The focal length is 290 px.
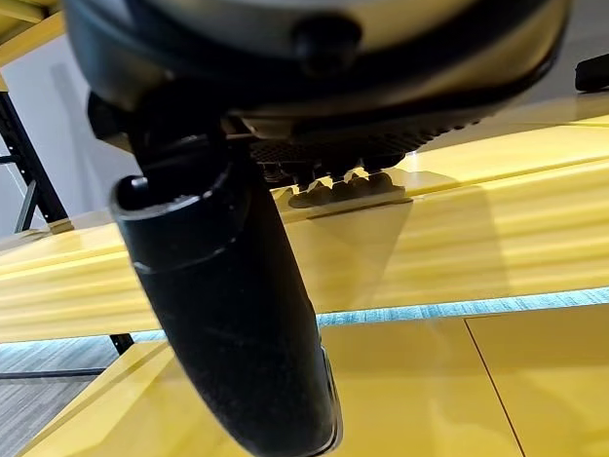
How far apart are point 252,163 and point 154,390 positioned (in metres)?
0.799

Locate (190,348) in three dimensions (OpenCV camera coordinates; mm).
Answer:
(-26, 28, 67)

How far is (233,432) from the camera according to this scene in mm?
77

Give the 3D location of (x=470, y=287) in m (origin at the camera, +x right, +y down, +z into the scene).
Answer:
(0.063, 0.023, 0.112)

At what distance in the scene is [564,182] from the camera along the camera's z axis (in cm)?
9.8

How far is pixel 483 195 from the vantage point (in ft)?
0.341

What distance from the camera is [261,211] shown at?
0.214 feet

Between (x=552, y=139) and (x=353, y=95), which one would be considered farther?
(x=552, y=139)

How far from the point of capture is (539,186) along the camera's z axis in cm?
10.0

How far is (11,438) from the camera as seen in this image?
102.1 centimetres

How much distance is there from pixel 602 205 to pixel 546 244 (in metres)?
0.020

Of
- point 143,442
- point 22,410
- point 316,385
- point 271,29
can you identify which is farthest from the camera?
point 22,410

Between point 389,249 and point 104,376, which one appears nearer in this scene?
point 389,249

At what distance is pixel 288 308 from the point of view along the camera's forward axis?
7.0 centimetres

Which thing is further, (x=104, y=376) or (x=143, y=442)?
(x=104, y=376)

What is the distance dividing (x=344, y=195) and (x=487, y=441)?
478 millimetres

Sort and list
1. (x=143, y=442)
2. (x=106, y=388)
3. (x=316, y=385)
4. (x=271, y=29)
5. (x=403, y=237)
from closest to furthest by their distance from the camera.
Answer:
(x=271, y=29)
(x=316, y=385)
(x=403, y=237)
(x=143, y=442)
(x=106, y=388)

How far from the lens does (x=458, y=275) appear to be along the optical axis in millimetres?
112

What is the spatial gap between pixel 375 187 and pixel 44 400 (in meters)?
1.723

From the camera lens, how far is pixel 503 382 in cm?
48.2

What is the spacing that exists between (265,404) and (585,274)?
116 mm

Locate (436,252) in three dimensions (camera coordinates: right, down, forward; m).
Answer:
(0.050, 0.009, 0.112)

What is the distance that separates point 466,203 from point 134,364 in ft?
3.104
